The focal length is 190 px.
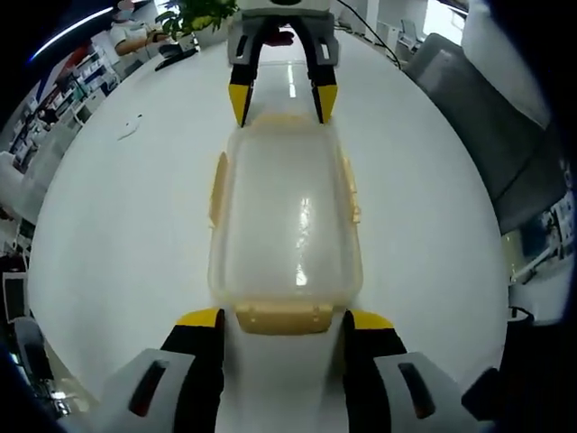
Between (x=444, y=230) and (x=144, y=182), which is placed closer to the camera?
(x=444, y=230)

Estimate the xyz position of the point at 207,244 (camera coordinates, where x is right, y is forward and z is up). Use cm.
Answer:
(-6.4, 14.8, -1.8)

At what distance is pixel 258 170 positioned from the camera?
0.170 meters

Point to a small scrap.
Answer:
(131,129)

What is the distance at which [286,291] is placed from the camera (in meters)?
0.130

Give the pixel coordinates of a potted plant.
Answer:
(194, 13)

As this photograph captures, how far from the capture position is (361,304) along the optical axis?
0.124m

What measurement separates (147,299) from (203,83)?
365 mm

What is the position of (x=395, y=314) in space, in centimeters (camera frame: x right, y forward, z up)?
(8.6, 11.8, -7.1)

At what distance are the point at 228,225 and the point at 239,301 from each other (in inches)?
2.38

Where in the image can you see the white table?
(117,225)

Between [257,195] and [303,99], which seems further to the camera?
[303,99]

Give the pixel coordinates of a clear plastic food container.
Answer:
[287,212]

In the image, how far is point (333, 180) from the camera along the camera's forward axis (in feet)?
0.536

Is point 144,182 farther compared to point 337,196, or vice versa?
point 144,182

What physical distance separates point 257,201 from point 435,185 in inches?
7.49

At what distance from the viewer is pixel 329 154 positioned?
0.175m

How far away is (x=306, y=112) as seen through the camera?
204mm

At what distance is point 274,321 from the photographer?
0.360ft

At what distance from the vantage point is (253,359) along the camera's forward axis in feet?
0.370

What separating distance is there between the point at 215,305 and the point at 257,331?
39mm
